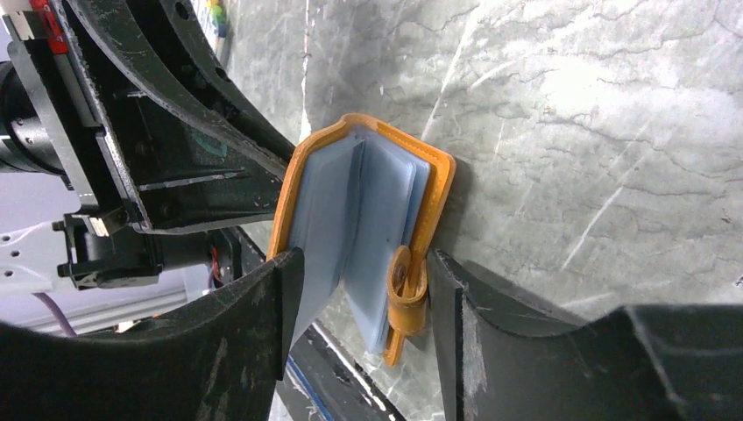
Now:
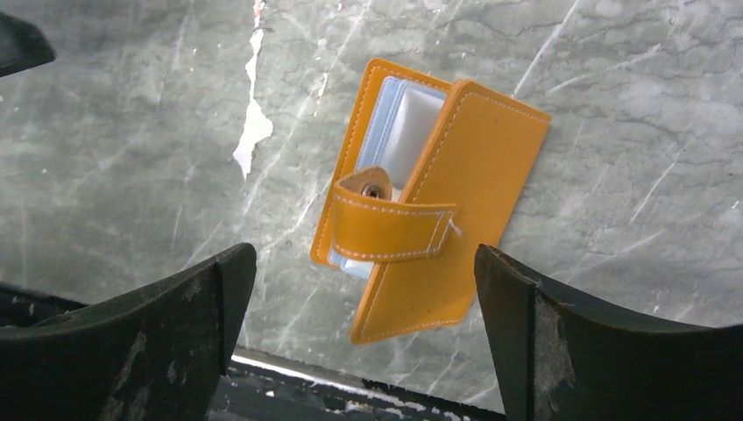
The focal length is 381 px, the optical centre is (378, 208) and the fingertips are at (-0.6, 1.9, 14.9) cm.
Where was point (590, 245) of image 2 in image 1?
[515, 286]
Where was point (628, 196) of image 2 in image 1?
[558, 230]
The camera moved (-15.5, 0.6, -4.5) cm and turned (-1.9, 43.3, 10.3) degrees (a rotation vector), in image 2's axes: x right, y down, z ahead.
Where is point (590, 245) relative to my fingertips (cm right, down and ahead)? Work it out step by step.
Match in image 1: (515, 286)
Lens distortion: small
Corrected for the turn = (515, 286) rotated by (1.9, -43.3, -10.3) degrees = (225, 275)
Parallax in x = 225 − 590 = -365 px
Pixels from centre = 225 − 378 = -153 px
Depth = (focal length × move right − pixels from centre × move ahead) / parallax = (381 × (-15.5) − (-153) × (-4.5)) / (-365) = (-5905.5 − 688.5) / (-365) = -6594 / (-365) = 18.1 cm
Right of the camera = (x − centre x) × depth / focal length = (590 − 378) × 18.1 / 381 = 10.1 cm
Down from the camera = (y − centre y) × depth / focal length = (245 − 208) × 18.1 / 381 = 1.8 cm
Offset = (right, down, depth) − fingertips = (10.1, 1.8, 18.1) − (-0.6, 1.9, 14.9) = (10.7, -0.1, 3.2) cm
Between the fingers? no
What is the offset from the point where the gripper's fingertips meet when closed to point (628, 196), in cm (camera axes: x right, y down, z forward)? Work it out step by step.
Match in image 1: (558, 230)
Lens distortion: small
Corrected for the turn = (558, 230) rotated by (1.9, -43.3, -10.3) degrees = (255, 211)
Parallax in x = 255 − 628 = -373 px
Pixels from centre = 255 − 378 = -123 px
Depth = (focal length × move right − pixels from centre × move ahead) / parallax = (381 × (-15.5) − (-123) × (-4.5)) / (-373) = (-5905.5 − 553.5) / (-373) = -6459 / (-373) = 17.3 cm
Right of the camera ≈ 11.5 cm
Down from the camera ≈ -0.5 cm
Offset = (right, down, depth) − fingertips = (11.5, -0.5, 17.3) − (-0.6, 1.9, 14.9) = (12.1, -2.4, 2.4) cm
Between the fingers? no
